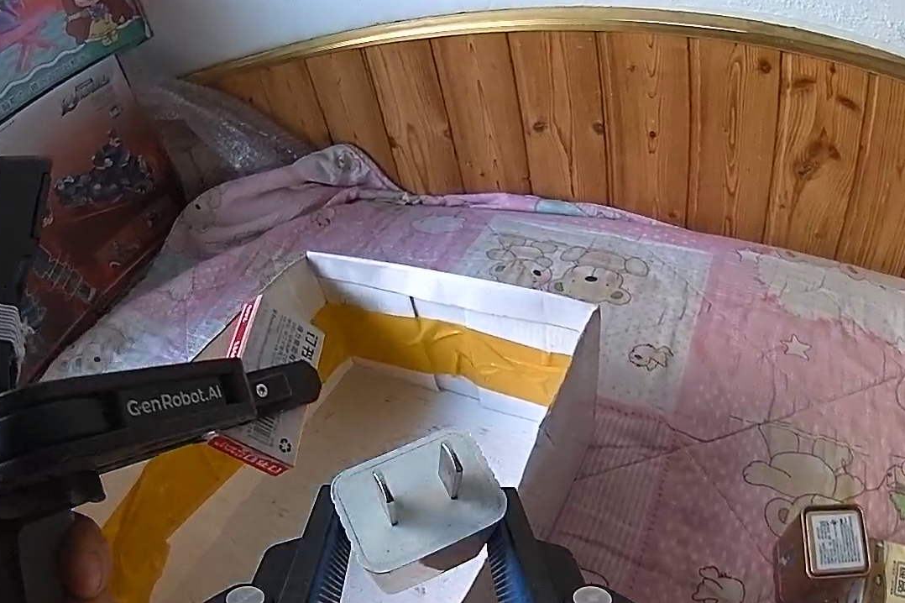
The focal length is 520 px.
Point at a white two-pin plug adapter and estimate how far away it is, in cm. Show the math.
Position in the image: (418, 512)
Edge pixels: (350, 541), (494, 477)
Span in pixels = √((494 − 350)² + (541 − 477)²) = 158 px
Actual span ≈ 3.2 cm
Depth = focal length × actual span / span in pixels = 520 × 3.2 / 158 = 10.5 cm
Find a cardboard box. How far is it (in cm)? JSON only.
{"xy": [573, 376], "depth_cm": 25.3}
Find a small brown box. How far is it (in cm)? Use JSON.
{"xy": [825, 554], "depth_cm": 20.2}
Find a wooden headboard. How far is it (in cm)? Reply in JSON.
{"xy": [712, 124], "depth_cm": 40.4}
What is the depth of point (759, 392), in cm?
33.7
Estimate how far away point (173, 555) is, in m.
0.339
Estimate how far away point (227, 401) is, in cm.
14.3
